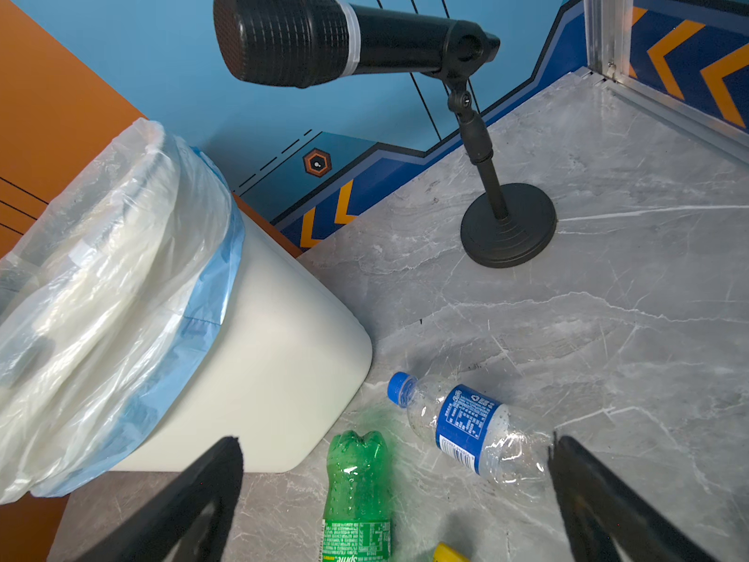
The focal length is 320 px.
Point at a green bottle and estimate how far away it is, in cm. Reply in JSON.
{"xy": [357, 506], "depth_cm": 27.3}
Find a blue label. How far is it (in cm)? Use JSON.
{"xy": [466, 412], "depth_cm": 26.2}
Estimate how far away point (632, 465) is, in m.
0.240
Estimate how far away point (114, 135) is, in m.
0.415
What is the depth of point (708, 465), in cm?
22.1
